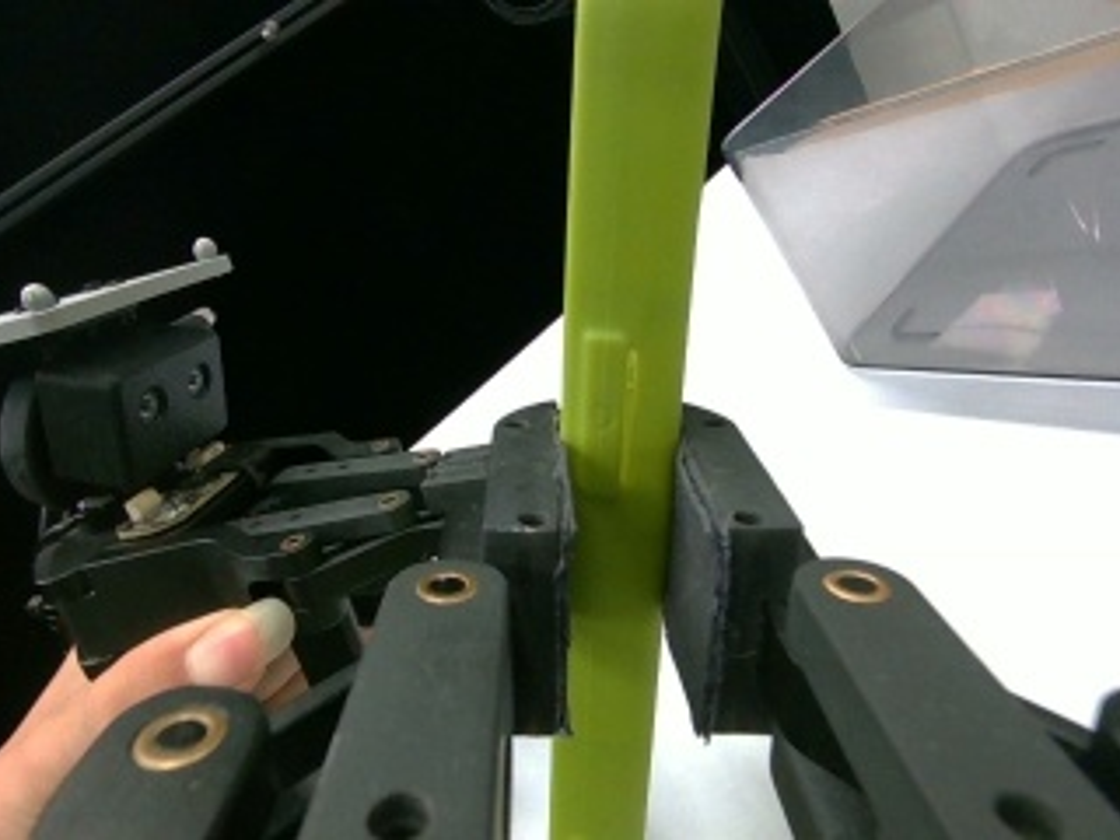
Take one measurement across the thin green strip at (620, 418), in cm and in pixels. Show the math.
Physical size ≈ 1.4 cm
Edge pixels: (565, 414), (676, 423)
Size in the image = √((676 − 565)² + (423 − 414)²) = 111 px
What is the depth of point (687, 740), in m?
0.205
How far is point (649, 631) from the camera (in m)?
0.107
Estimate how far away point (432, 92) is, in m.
1.286
